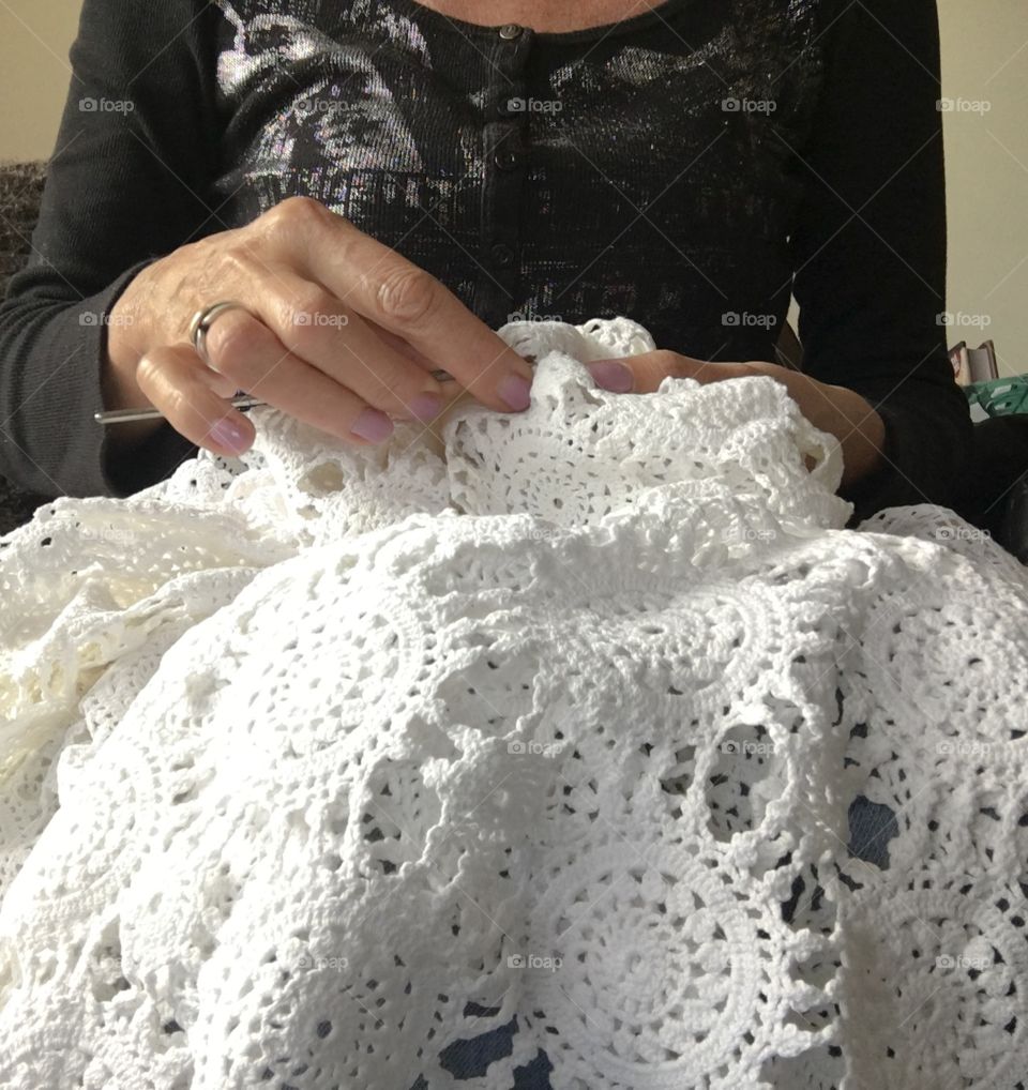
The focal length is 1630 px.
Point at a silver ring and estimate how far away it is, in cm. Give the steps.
Location: (205, 324)
Opposite edges: (195, 349), (228, 299)
Apparent span = sqrt((228 - 195)^2 + (349 - 299)^2) = 60 px
Real span: about 1.9 cm
Depth = focal length * real span / apparent span = 1630 * 1.9 / 60 = 51.6 cm
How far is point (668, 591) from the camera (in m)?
0.436
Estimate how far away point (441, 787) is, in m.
0.381
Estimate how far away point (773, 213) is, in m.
0.663
